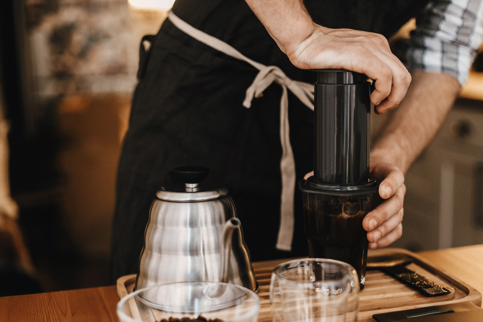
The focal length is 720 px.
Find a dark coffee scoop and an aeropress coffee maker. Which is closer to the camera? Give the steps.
Dark coffee scoop: pixel (405, 273), depth ≈ 92.0 cm
Aeropress coffee maker: pixel (339, 170), depth ≈ 81.5 cm
Compare the depths: 81.5 < 92.0
Closer to the camera: aeropress coffee maker
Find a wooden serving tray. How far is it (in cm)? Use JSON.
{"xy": [372, 291], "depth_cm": 87.2}
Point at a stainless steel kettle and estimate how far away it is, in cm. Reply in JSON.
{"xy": [193, 235], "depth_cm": 80.4}
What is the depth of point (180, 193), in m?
0.814
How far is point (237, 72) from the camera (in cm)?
111.7
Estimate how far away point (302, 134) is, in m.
1.161
